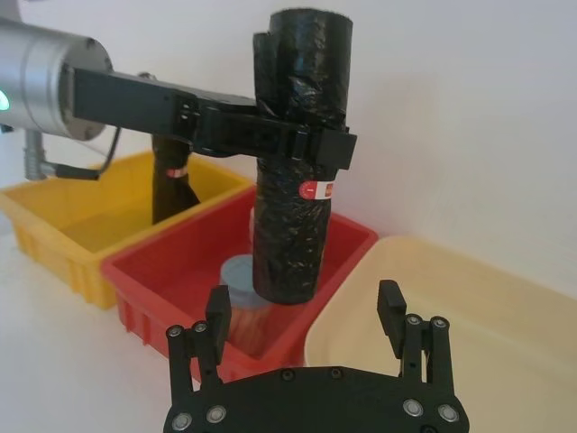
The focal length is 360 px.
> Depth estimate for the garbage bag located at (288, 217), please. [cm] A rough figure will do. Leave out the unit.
20
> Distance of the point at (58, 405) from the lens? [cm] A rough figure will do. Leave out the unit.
27
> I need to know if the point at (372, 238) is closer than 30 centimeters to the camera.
no
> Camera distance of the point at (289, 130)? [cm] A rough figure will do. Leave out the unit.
17
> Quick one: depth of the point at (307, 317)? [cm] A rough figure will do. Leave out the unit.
28
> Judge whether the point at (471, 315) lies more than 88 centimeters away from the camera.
no
